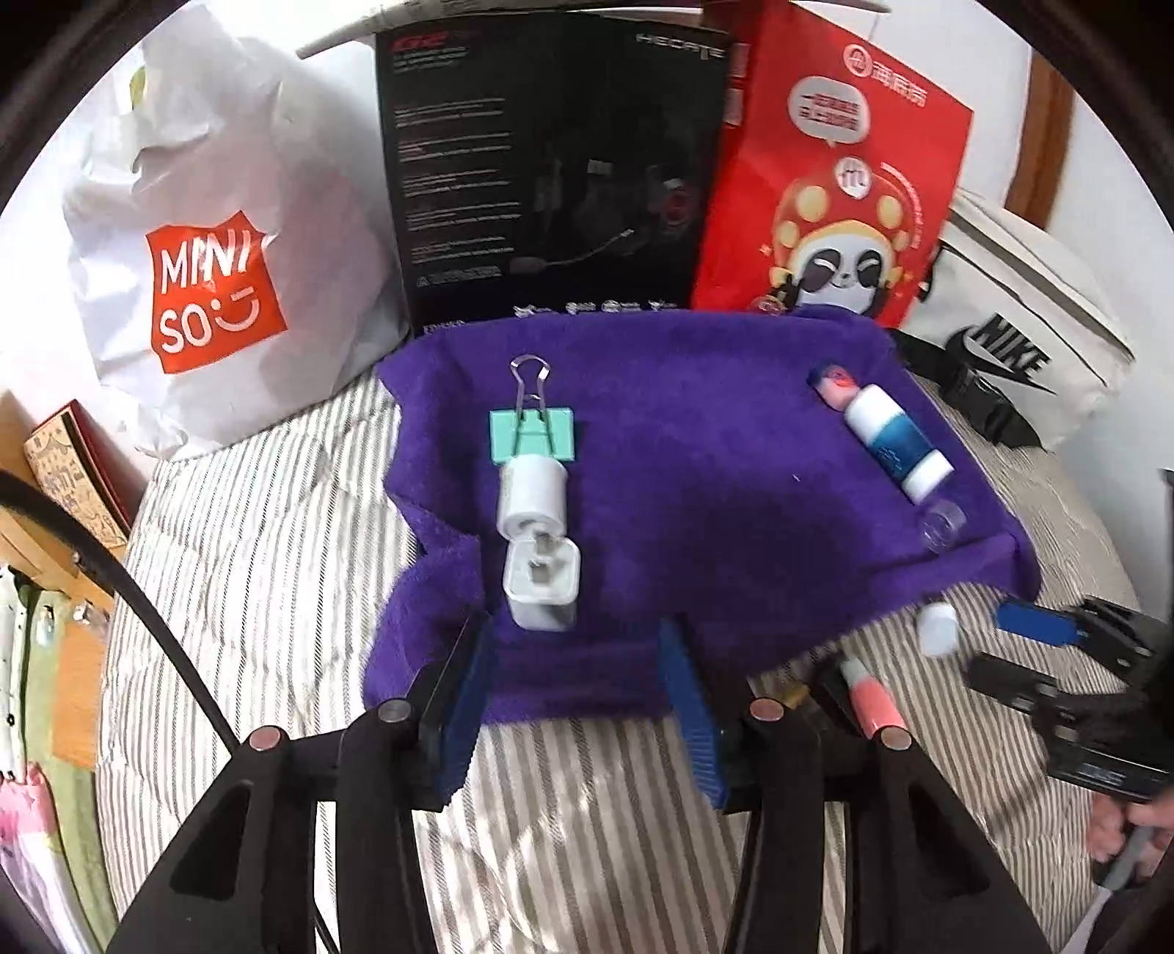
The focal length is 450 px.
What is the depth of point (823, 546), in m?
0.209
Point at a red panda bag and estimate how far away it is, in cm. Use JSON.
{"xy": [813, 157], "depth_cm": 20.3}
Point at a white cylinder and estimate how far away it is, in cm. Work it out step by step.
Position in the image: (532, 501)
Edges: (499, 497), (565, 496)
Size in pixels = √((565 − 499)² + (497 − 496)²) = 66 px
Real size ≈ 2.8 cm
Distance = focal length × real size ÷ size in pixels = 450 × 2.8 ÷ 66 = 19.1 cm
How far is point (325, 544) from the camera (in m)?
0.205
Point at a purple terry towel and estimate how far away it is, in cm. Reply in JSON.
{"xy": [723, 498], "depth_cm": 22.4}
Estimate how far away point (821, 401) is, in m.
0.277
